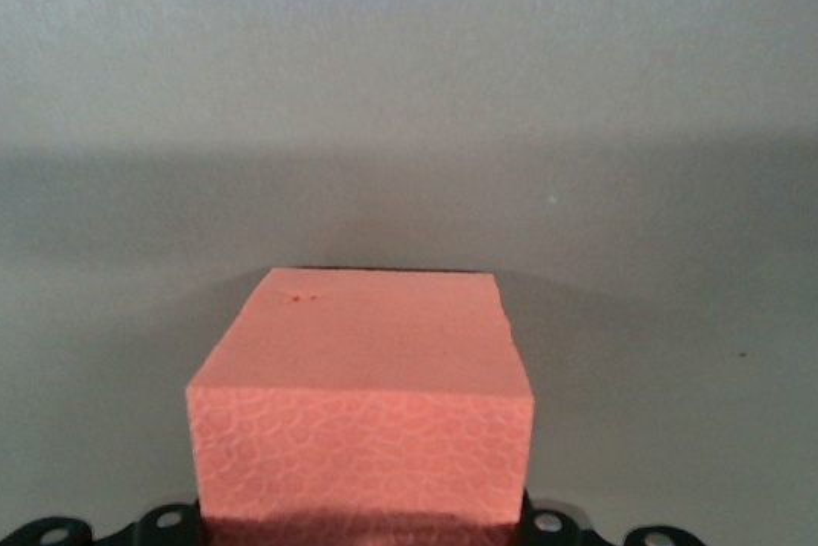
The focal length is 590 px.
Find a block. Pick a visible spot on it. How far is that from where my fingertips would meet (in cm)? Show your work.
Where the fingertips would meet: pixel (374, 484), depth: about 16.4 cm
Block: pixel (361, 403), depth: about 10.5 cm
Forward = object depth - fingertip depth = 10.5 - 16.4 = -5.9 cm
Right of the fingertips: about 0.1 cm
Down from the fingertips: about -3.7 cm
Total distance = sqrt(forward^2 + right^2 + down^2) = sqrt((-5.9)^2 + 0.1^2 + (-3.7)^2) = 7.0 cm
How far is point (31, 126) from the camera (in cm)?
15.4
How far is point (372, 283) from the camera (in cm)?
15.4
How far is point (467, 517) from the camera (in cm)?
11.3
